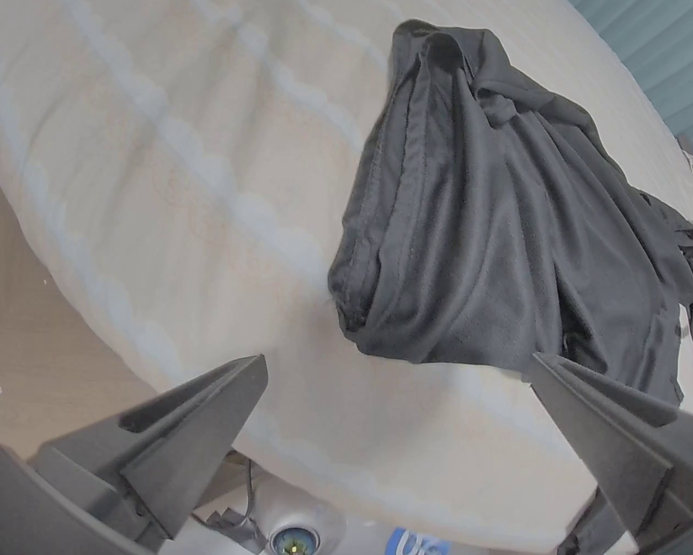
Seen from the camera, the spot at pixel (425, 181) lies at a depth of 16.2 cm.
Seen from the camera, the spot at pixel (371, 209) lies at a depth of 14.7 cm.
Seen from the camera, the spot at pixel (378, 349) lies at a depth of 13.8 cm.
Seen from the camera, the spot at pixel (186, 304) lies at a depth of 12.0 cm.
